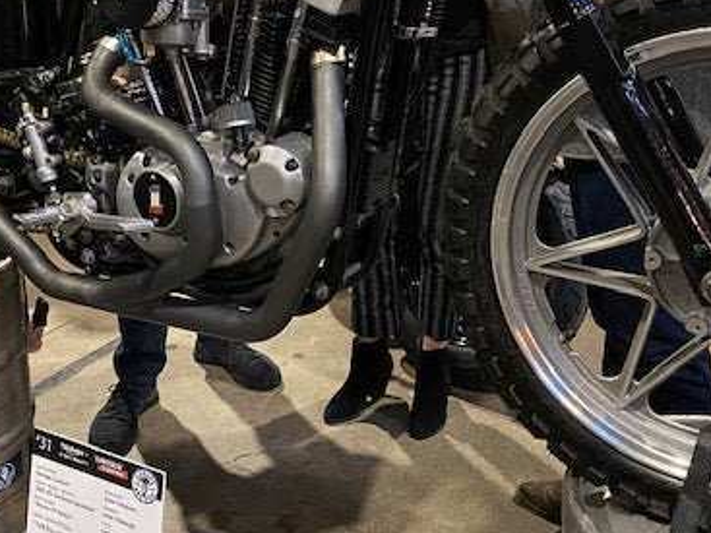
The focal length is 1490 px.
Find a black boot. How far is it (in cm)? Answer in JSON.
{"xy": [431, 394], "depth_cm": 338.2}
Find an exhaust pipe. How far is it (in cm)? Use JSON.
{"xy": [196, 198], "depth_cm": 249.8}
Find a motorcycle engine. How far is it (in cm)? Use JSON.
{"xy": [198, 101], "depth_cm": 261.0}
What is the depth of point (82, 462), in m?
2.489
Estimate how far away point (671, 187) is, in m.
2.264
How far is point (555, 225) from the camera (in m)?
2.944
